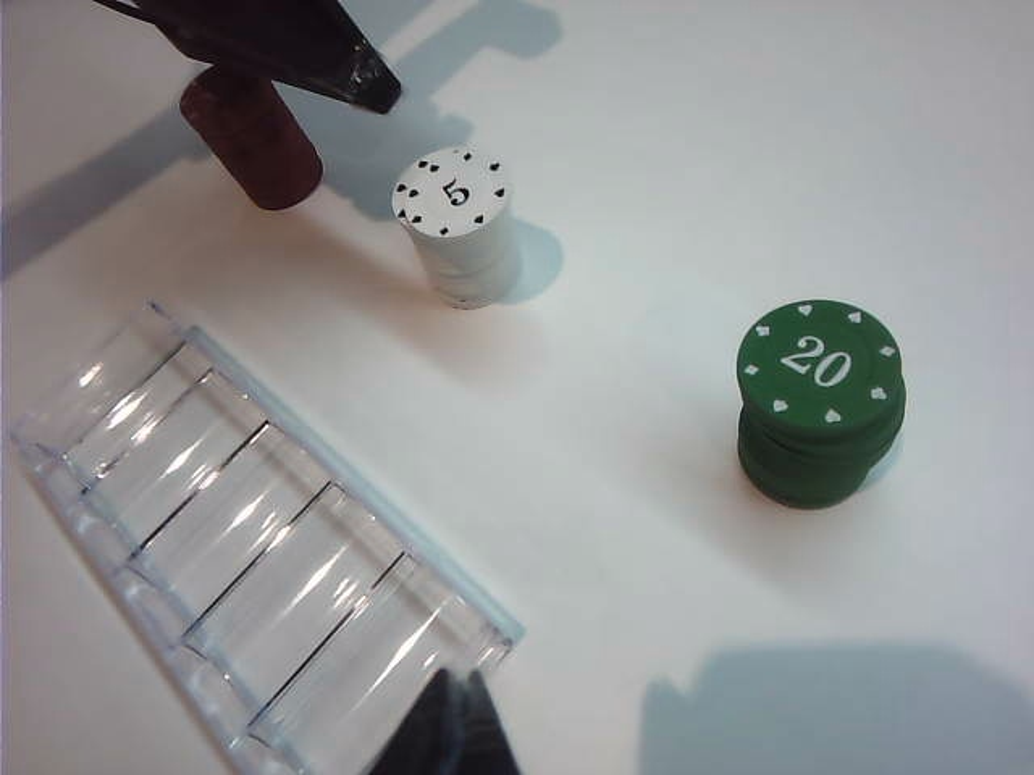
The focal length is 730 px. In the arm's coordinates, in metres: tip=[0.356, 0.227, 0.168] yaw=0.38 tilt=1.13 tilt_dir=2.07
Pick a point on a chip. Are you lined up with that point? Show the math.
Chip: at (451, 191)
Where the gripper would land if lowered straight down: (608, 770)
Gap right in the image ~ -0.039 m
Gap up in the image ~ 0.174 m
Image right, in the arm's axes = (cos(yaw), sin(yaw)) = (cos(0.38), sin(0.38)) = (0.929, 0.371)
Image up, in the arm's axes = (-sin(yaw), cos(yaw)) = (-0.371, 0.929)
Move = gap right * image right + gap up * image up = -0.039 * (0.929, 0.371) + 0.174 * (-0.371, 0.929) = (-0.101, 0.147) m
New position = tip + move = (0.356, 0.227) + (-0.101, 0.147) = (0.255, 0.374) m
Distance to move = sqrt((-0.101)**2 + 0.147**2) = 0.178 m
Lined up (within 0.02 m)? 0.178 >= 0.02, so no
